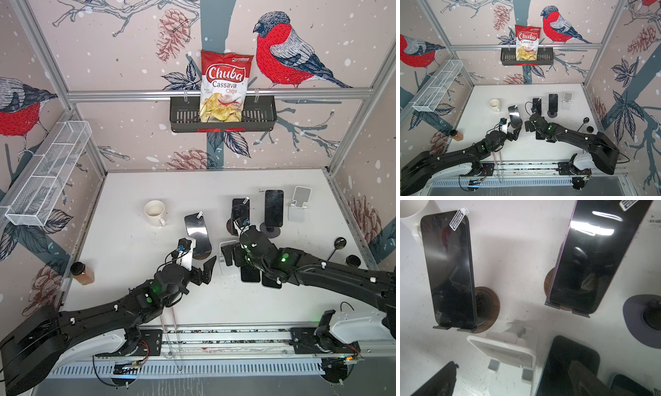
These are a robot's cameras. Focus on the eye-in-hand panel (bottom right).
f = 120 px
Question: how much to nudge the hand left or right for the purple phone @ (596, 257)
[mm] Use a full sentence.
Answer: Seen from the wrist camera, the purple phone @ (596, 257) is offset from the fingertips by 107 mm right.

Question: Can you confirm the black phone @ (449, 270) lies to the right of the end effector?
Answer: No

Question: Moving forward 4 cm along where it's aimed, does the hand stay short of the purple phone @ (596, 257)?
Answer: Yes

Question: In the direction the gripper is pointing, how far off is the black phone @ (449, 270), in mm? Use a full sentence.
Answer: The black phone @ (449, 270) lies ahead of the gripper tips, along the gripper axis, by 102 mm.

